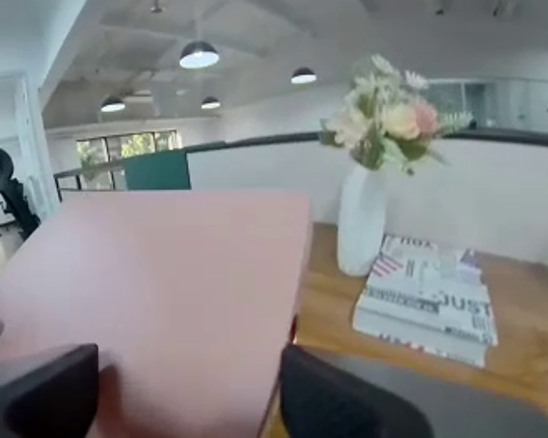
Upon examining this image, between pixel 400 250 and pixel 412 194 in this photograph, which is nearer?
pixel 400 250

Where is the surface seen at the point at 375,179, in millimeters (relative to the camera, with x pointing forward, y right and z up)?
(387, 153, 58)

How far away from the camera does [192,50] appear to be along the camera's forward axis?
2.632m

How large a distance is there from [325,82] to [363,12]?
1662 mm

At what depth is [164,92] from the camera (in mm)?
5243

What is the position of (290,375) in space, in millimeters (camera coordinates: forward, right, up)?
(80, 8, -52)

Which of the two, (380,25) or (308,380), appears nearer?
(308,380)

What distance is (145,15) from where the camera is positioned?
2.921 metres

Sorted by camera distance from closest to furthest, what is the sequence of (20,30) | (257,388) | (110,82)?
1. (257,388)
2. (20,30)
3. (110,82)

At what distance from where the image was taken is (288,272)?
0.359 feet

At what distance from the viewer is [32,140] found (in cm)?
205.7

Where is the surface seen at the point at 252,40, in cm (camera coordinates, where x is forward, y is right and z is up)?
(498.4, -24.6, 394.2)

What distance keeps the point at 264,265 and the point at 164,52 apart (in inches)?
227.96

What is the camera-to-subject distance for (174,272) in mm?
105

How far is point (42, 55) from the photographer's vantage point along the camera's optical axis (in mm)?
1857

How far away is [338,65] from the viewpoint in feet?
16.749

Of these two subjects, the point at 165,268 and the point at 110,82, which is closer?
the point at 165,268

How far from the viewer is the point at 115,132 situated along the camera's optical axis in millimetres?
4855

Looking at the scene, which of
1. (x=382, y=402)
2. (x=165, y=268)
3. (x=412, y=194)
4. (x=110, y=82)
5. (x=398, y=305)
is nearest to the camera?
(x=382, y=402)

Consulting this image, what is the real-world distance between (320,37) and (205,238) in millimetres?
6426

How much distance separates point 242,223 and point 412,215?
0.562 meters

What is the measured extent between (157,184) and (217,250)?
1.091 metres

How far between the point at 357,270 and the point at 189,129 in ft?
21.928
